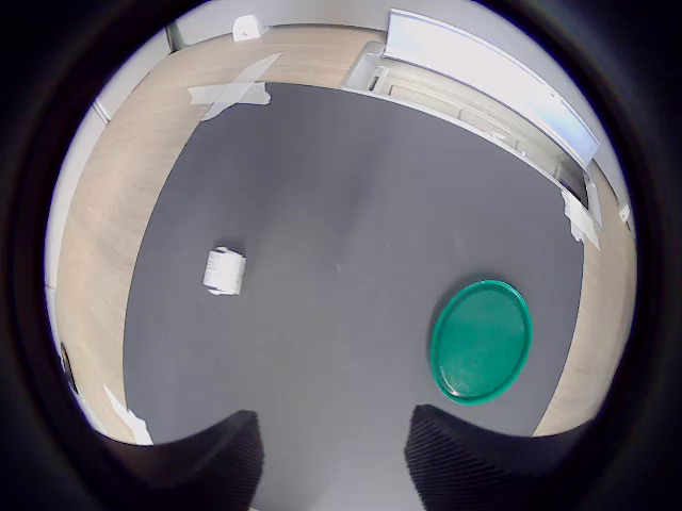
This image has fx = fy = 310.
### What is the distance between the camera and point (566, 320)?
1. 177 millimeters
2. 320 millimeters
1.

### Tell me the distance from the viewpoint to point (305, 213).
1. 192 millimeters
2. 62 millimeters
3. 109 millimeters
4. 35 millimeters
1.

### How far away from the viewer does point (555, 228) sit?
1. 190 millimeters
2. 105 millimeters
1.

